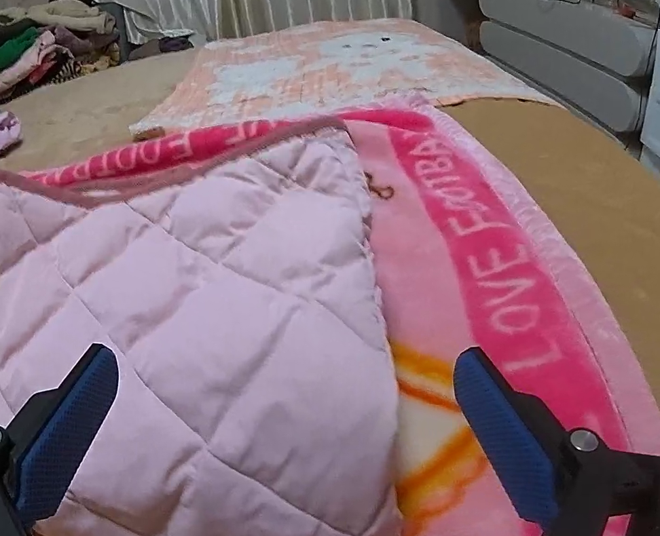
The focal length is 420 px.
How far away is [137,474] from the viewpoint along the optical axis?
0.489 ft

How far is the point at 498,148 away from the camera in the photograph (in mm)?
512

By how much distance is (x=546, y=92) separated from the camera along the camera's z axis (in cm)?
146.2

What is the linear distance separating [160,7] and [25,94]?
3.802 ft

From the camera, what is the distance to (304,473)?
0.15m

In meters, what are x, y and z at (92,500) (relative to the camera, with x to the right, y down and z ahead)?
(-0.104, 0.110, 0.146)

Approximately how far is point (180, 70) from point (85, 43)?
4.035 ft

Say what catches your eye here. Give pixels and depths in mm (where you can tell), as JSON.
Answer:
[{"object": "pink quilted garment", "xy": [153, 319]}, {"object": "pink blanket", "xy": [513, 292], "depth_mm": 321}, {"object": "peach mat", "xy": [344, 75], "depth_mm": 826}]

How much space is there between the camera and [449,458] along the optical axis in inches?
9.02

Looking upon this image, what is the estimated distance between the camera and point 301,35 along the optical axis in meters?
1.28

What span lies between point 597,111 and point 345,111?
1134 millimetres

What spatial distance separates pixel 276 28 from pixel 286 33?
1190mm

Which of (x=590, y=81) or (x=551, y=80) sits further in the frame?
(x=551, y=80)

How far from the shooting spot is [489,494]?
20.6cm

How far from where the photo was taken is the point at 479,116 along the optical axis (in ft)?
1.96

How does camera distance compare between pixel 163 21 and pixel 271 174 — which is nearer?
pixel 271 174

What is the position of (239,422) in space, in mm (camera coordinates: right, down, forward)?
(-37, 67, 167)

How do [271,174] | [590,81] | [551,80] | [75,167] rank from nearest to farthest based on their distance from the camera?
[271,174]
[75,167]
[590,81]
[551,80]
